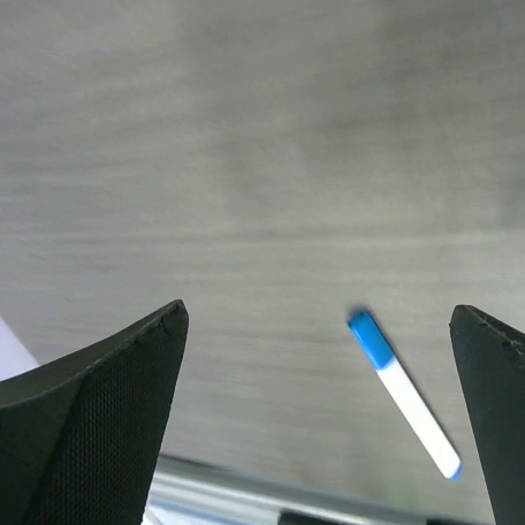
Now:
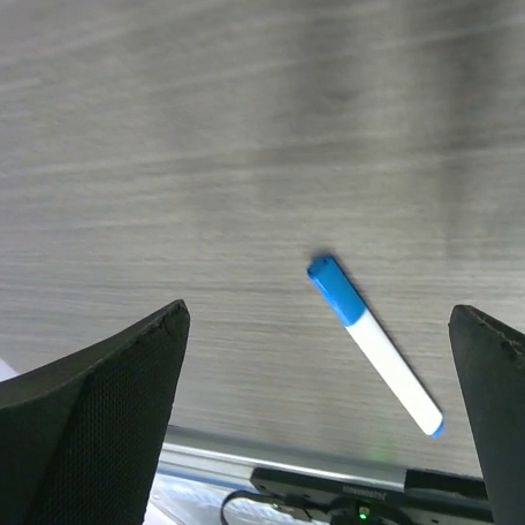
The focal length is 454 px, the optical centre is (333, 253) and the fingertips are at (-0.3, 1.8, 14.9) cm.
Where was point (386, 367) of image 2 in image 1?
[410, 411]
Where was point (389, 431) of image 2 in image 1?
[411, 474]
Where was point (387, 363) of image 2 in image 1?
[411, 406]
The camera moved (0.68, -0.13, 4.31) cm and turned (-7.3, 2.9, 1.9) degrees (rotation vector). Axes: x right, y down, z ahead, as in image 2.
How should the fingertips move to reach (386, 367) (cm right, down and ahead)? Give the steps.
Match in image 1: (410, 411)
Lens distortion: small
Without the rotation = (410, 411) rotated by (7.3, -2.9, -1.9) degrees = (388, 346)
Parallax in y = 346 − 367 = -21 px
Pixels from centre = 346 − 253 = 93 px
Depth = (focal length × move down − pixels from centre × move ahead) ÷ parallax = (454 × (-0.13) − 93 × 4.31) ÷ (-21) = (-59.02 − 400.83) ÷ (-21) = -459.85 ÷ (-21) = 21.9 cm
Right of the camera = (x − centre x) × depth ÷ focal length = (386 − 333) × 21.9 ÷ 454 = 2.6 cm
Down from the camera = (y − centre y) × depth ÷ focal length = (367 − 253) × 21.9 ÷ 454 = 5.5 cm
Offset = (right, down, depth) − fingertips = (2.6, 5.5, 21.9) − (-0.3, 1.8, 14.9) = (2.9, 3.7, 7.0) cm
Would the fingertips close on that exact spot? no
